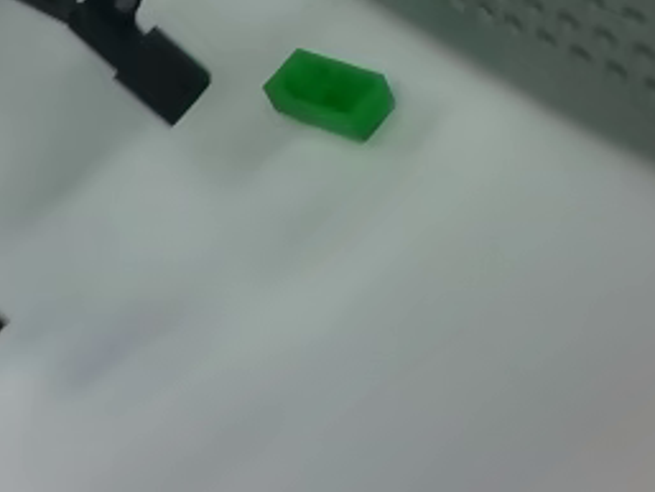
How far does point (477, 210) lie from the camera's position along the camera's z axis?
362mm

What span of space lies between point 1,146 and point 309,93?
10.4 cm

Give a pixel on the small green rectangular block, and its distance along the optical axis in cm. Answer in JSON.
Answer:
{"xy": [332, 93], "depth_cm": 39.2}

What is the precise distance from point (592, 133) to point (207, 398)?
0.11 meters

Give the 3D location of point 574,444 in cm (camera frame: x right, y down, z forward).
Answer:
(4.8, 3.9, 31.6)

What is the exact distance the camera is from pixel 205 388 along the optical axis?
0.36 metres

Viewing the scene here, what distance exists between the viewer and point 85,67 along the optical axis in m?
0.45

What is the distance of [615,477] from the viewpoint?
1.012ft

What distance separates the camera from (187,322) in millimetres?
373

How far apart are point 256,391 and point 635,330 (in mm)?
84

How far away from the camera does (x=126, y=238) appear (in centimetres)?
39.9

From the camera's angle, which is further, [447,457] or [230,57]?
[230,57]

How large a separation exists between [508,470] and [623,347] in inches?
1.37

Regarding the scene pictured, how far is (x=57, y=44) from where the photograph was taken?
0.46 m

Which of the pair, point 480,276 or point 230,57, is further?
point 230,57

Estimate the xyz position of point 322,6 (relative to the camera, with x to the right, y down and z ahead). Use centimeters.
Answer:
(-0.1, -6.7, 42.9)

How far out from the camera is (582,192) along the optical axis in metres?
0.35
